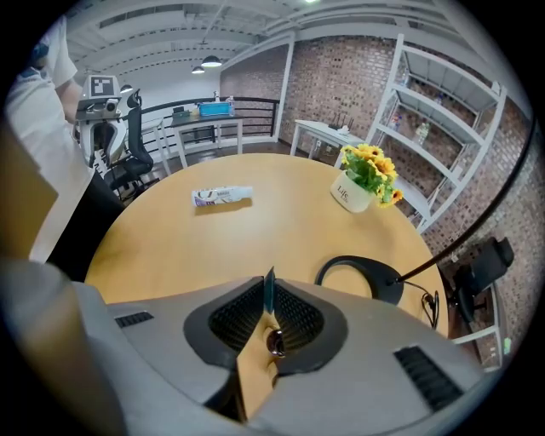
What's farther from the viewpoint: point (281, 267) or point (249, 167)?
point (249, 167)
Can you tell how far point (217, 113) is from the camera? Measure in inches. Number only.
50.7
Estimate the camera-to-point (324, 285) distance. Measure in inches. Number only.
7.7
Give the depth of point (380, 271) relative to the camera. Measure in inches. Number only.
7.9
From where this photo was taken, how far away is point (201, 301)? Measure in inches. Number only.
2.4
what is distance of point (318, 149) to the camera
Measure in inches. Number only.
87.8
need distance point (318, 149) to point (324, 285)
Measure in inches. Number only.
101.1
